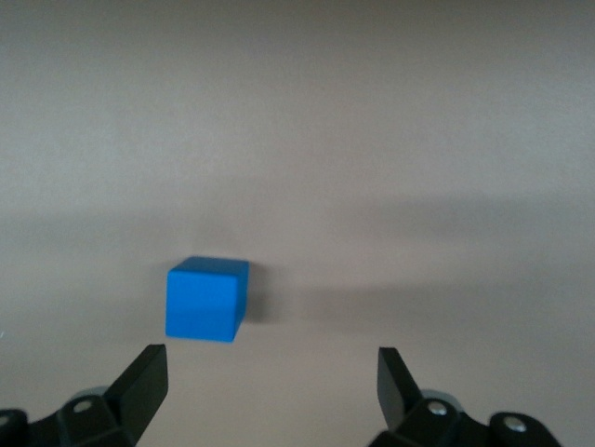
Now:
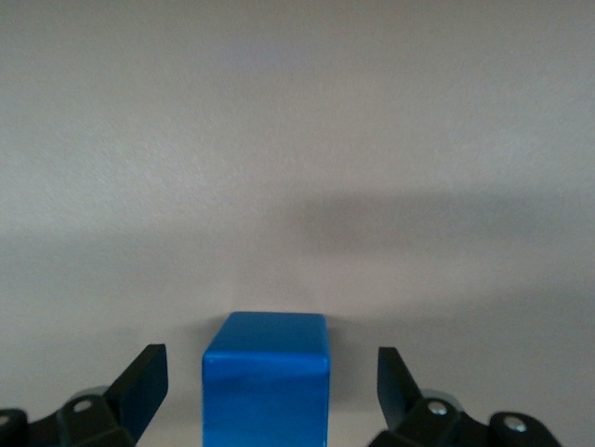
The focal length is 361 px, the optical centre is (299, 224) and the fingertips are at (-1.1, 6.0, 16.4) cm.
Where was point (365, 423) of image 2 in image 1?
[271, 333]
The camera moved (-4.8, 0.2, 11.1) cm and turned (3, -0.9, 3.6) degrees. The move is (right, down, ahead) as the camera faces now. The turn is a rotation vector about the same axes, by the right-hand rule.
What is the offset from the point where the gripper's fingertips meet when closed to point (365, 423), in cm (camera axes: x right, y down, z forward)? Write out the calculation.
Match in image 1: (271, 333)
Lens distortion: small
Corrected for the turn = (271, 333) rotated by (-3, 0.9, -3.6) degrees = (284, 355)
Parallax in x = 284 - 365 = -81 px
Pixels from centre = 284 - 299 = -15 px
Depth = (focal length * move right - pixels from centre * move ahead) / parallax = (361 * (-4.8) - (-15) * 11.1) / (-81) = (-1732.8 - (-166.5)) / (-81) = -1566.3 / (-81) = 19.3 cm
Right of the camera = (x - centre x) * depth / focal length = (365 - 299) * 19.3 / 361 = 3.5 cm
Down from the camera = (y - centre y) * depth / focal length = (423 - 224) * 19.3 / 361 = 10.6 cm
From the fingertips = (right, down, depth) - fingertips = (3.5, 10.6, 19.3) - (-1.1, 6.0, 16.4) = (4.6, 4.6, 2.9) cm
Would closing now pinch that exact spot? no
